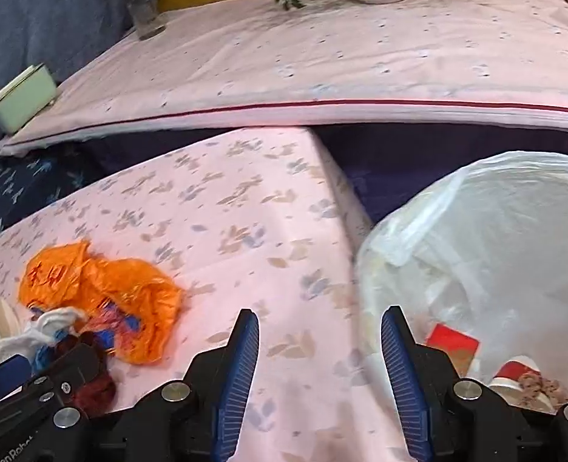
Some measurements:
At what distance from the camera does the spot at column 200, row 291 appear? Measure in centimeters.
31.2 cm.
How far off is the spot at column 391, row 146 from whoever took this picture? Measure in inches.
23.2 in.
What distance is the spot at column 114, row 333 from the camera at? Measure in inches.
11.7 in.
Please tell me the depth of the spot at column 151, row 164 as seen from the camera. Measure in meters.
0.488 m.
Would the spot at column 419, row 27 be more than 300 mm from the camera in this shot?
Yes.
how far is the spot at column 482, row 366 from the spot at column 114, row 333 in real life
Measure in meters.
0.387 m.
